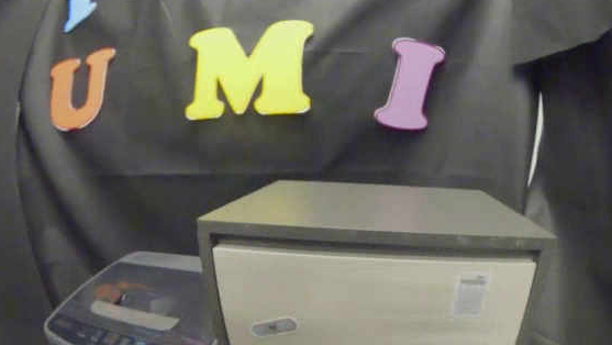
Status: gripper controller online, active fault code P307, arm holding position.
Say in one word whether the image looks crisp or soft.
Soft

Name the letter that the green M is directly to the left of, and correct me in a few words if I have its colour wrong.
The M is yellow; it's left of the I.

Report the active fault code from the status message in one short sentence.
The active fault code is P307.

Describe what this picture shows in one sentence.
A dark-framed cabinet with a pale front stands beside an appliance with a see-through lid, in front of a black cloth with colourful letters on it.

Looking at this photo, is the washing machine at [134, 337] farther from the camera than the spot at [138, 249]?
No.

